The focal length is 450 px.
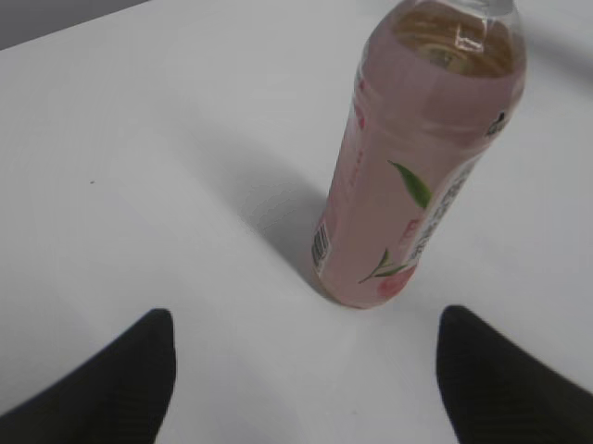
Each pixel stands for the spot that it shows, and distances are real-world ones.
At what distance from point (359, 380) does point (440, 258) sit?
107 mm

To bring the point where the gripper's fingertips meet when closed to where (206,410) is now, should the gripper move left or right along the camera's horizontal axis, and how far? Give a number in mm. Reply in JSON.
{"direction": "left", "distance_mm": 50}

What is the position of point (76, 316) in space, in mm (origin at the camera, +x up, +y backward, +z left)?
(-63, -263, 126)

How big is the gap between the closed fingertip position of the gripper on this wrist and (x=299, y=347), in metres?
0.15

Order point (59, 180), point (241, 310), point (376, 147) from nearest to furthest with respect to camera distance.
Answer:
point (376, 147), point (241, 310), point (59, 180)

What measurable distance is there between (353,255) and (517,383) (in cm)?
16.2

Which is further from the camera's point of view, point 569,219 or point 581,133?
point 581,133

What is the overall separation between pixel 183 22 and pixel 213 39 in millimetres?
41

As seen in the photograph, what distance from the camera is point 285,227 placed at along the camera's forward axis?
0.32 meters

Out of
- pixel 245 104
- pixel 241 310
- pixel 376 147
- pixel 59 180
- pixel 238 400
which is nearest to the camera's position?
pixel 376 147

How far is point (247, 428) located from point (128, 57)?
334mm

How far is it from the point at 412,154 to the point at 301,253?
0.14m

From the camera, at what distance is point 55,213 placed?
30.5 cm

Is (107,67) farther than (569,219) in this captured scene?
Yes

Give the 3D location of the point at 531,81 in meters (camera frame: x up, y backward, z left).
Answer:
(0.126, -0.466, -0.238)

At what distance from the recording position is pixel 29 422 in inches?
2.81

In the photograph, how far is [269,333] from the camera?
0.881ft

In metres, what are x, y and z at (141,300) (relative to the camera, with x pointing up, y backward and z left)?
(-0.056, -0.273, 0.092)

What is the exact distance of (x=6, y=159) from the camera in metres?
0.33

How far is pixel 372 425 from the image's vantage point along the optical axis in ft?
0.80

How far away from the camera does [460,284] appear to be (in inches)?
12.00

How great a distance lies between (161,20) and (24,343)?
1.106 ft

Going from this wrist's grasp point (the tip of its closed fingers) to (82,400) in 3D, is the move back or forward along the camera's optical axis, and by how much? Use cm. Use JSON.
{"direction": "back", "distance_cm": 4.2}

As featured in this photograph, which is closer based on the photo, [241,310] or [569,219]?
[241,310]

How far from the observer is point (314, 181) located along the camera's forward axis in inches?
13.69

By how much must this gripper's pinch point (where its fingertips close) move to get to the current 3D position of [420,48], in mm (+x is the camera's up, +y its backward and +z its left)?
(90, -39, -40)

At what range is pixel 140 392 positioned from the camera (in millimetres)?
97
